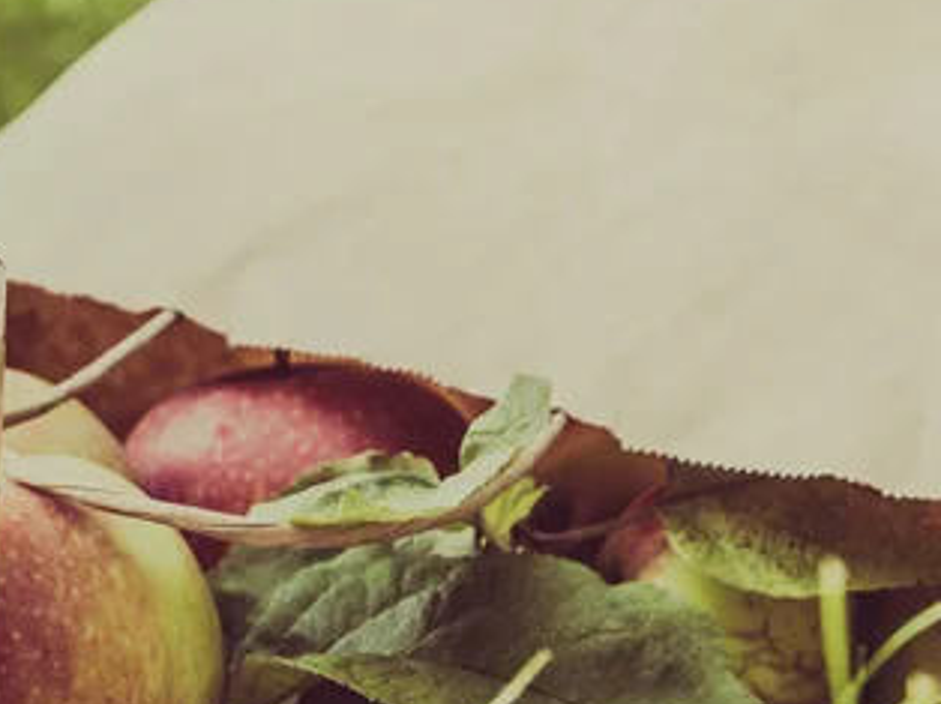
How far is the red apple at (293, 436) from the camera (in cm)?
69.2
